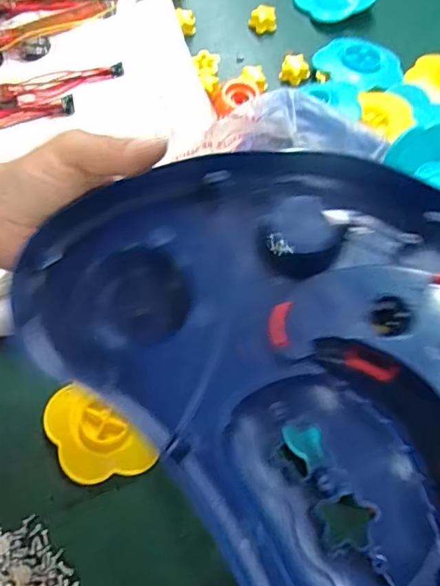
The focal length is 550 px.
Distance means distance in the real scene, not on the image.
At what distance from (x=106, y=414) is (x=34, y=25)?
340 millimetres

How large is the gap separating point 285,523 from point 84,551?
15.9cm

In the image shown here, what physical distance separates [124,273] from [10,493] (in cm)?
17.7

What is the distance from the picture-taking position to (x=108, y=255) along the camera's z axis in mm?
275

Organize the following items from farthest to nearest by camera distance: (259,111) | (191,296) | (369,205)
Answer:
1. (259,111)
2. (369,205)
3. (191,296)

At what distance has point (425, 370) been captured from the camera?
25.0 cm

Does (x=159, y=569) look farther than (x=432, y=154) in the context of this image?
No

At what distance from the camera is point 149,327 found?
0.860 feet

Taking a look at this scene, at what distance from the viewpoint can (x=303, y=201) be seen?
0.888 ft

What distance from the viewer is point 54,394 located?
0.368 metres

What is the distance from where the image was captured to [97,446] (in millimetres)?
354

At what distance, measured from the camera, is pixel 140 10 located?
1.537ft

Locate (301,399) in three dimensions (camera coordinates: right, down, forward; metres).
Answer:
(0.038, 0.049, 0.253)

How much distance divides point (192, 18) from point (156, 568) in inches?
18.42

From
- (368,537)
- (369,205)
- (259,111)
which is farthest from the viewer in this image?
(259,111)

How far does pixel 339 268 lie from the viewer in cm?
27.2

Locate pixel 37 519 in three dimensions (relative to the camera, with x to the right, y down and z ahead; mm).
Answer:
(-115, 142, 340)

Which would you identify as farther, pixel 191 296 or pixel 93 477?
pixel 93 477

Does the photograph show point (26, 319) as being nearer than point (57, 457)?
Yes

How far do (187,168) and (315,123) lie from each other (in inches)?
5.71

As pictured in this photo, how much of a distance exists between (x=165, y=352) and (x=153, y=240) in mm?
61

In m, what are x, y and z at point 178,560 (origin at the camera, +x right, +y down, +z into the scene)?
(-0.025, 0.164, 0.334)

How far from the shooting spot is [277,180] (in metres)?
0.285
